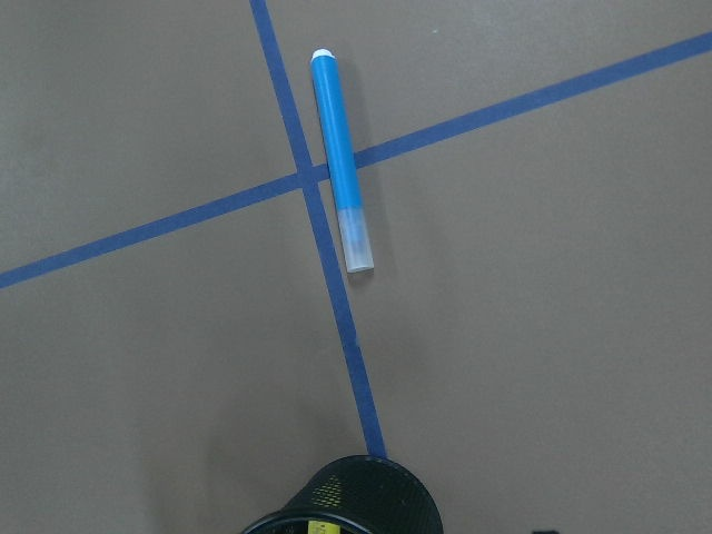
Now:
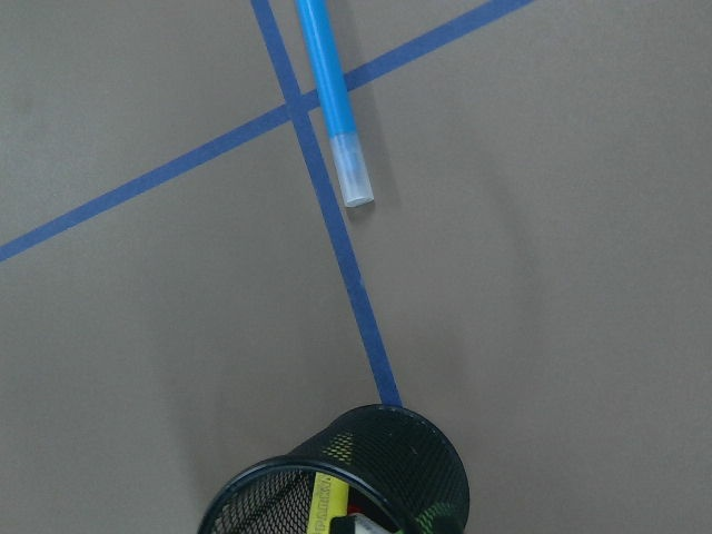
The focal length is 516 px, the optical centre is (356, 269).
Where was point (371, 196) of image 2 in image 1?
[371, 265]
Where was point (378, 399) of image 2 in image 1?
[366, 450]
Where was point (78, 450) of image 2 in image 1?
[59, 484]
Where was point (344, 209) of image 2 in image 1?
[345, 273]
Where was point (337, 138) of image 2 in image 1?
[345, 211]
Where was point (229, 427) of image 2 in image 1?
[219, 469]
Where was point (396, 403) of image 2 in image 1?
[382, 454]
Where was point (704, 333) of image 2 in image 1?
[650, 408]
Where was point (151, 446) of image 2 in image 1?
[137, 484]
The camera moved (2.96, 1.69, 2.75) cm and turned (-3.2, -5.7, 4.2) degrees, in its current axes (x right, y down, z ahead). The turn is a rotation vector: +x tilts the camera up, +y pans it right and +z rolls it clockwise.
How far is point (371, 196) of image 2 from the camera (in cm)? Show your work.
In image 1: (371, 265)
Lens distortion: small
Corrected for the turn = (371, 265) rotated by (3.2, 5.7, -4.2) degrees = (421, 233)
Disparity in x = 421 − 371 = 50 px
Pixels from centre = 421 − 356 = 65 px
Depth = (focal length × move right − pixels from centre × move ahead) / disparity = (516 × 2.96 − 65 × 2.75) / 50 = (1527.36 − 178.75) / 50 = 1348.61 / 50 = 27.0 cm
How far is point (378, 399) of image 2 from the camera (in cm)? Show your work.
In image 1: (366, 450)
Lens distortion: small
Corrected for the turn = (366, 450) rotated by (3.2, 5.7, -4.2) degrees = (429, 416)
Disparity in x = 429 − 378 = 51 px
Pixels from centre = 429 − 356 = 73 px
Depth = (focal length × move right − pixels from centre × move ahead) / disparity = (516 × 2.96 − 73 × 2.75) / 51 = (1527.36 − 200.75) / 51 = 1326.61 / 51 = 26.0 cm
